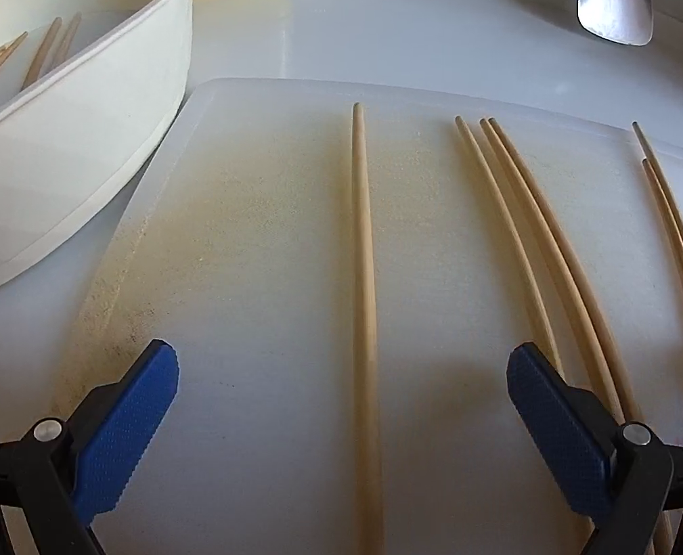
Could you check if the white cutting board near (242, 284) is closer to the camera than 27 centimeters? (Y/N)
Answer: Y.
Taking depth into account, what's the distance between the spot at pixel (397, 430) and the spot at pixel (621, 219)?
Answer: 13.8 centimeters.
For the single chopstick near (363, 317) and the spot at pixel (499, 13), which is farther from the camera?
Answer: The spot at pixel (499, 13).
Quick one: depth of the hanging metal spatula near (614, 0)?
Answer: 26.3 centimeters.
